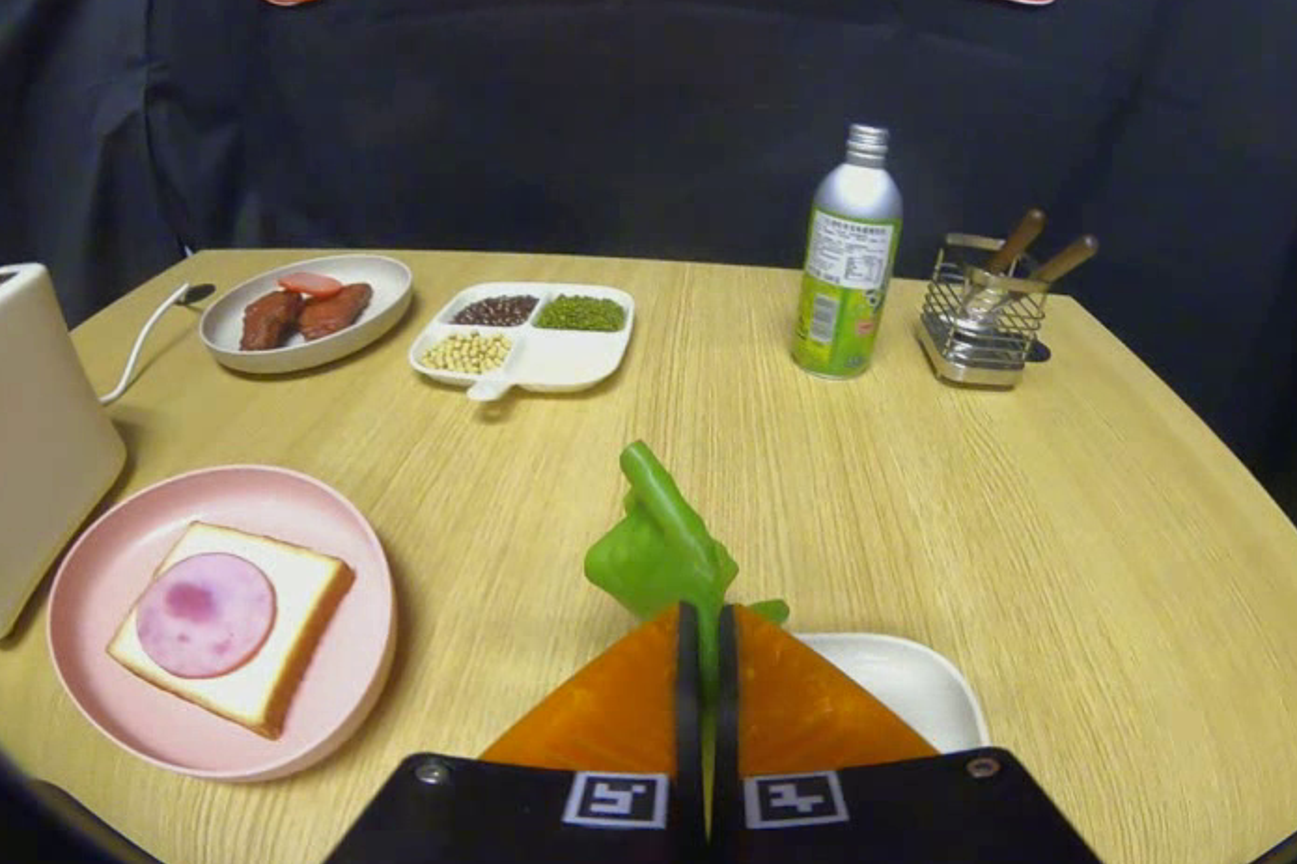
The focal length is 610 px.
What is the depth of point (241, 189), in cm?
77.9
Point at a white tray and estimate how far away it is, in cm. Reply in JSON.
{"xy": [919, 683], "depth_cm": 20.8}
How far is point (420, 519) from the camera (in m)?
0.305
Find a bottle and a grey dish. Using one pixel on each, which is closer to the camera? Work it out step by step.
Bottle: at (848, 254), depth ≈ 41.5 cm
Grey dish: at (305, 312), depth ≈ 47.1 cm
Compare the depths: 41.5 < 47.1
Answer: bottle
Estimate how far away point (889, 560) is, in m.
0.296
